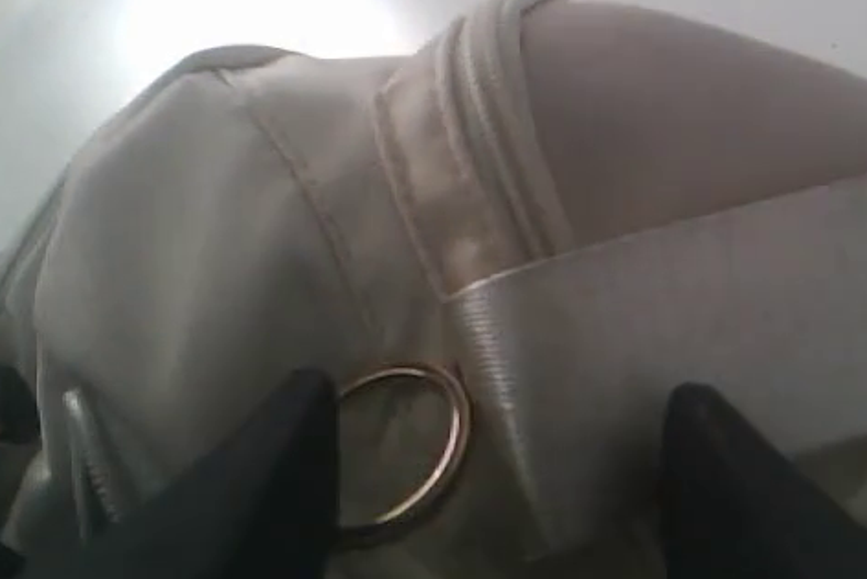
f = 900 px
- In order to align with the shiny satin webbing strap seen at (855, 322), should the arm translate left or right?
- right
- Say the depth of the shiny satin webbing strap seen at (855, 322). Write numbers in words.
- fourteen centimetres
